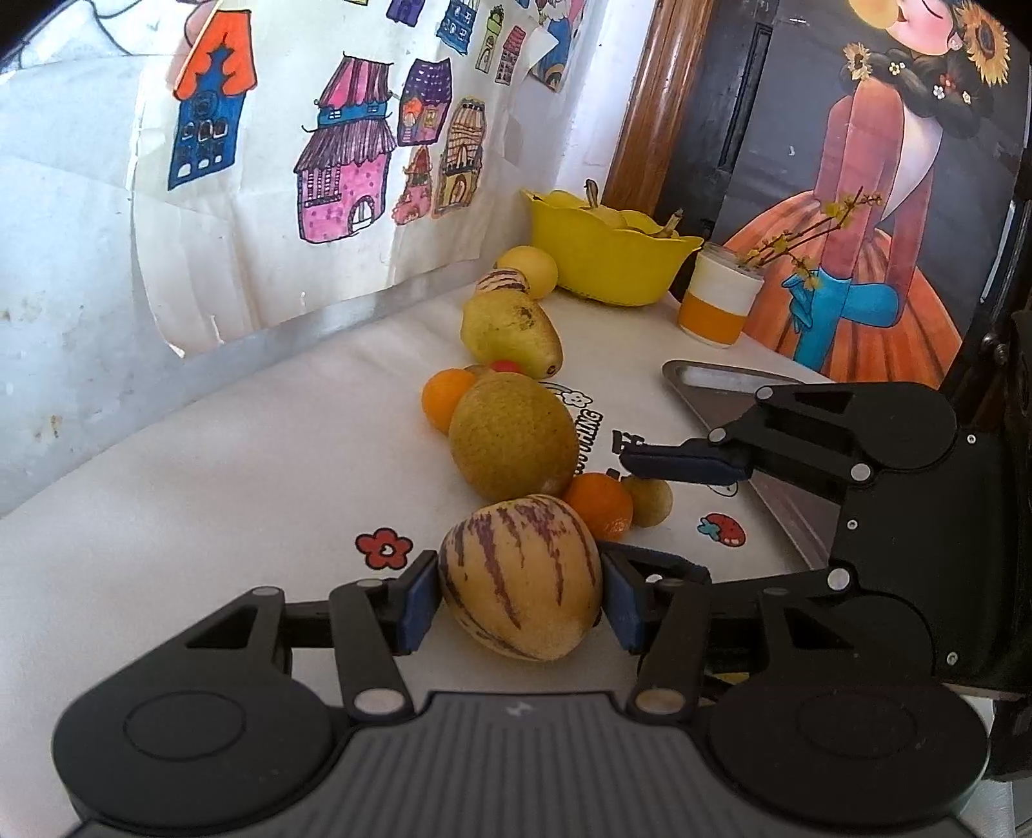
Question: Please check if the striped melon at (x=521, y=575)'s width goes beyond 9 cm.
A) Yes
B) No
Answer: B)

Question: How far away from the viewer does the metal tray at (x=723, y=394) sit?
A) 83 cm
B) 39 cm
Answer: B)

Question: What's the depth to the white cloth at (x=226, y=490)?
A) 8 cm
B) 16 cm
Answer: B)

